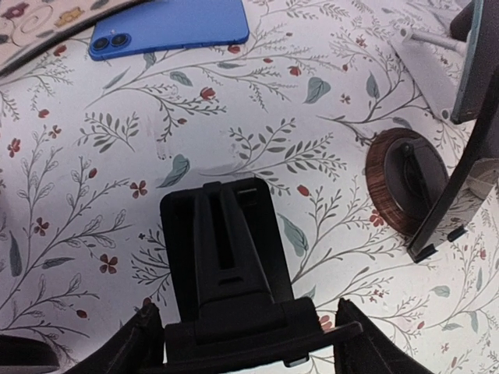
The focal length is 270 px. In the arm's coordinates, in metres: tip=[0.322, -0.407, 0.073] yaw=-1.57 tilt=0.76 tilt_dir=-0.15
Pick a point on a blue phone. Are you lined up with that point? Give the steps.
Blue phone: pixel (160, 25)
Where the gripper would land if lowered vertically: (247, 317)
Offset right in the picture ≈ -0.072 m
Offset up in the picture ≈ 0.220 m
Picture right, in the arm's axes = (cos(yaw), sin(yaw)) = (cos(-1.57), sin(-1.57)) = (0.001, -1.000)
Picture up, in the arm's axes = (-sin(yaw), cos(yaw)) = (1.000, 0.001)
Move = offset right · picture right + offset up · picture up = -0.072 · (0.001, -1.000) + 0.220 · (1.000, 0.001) = (0.220, 0.072) m
New position = tip + move = (0.322, -0.407) + (0.220, 0.072) = (0.542, -0.335) m
Distance to move = √(0.220² + 0.072²) = 0.231 m
Lined up (within 0.02 m)? 0.231 ≥ 0.02, so no
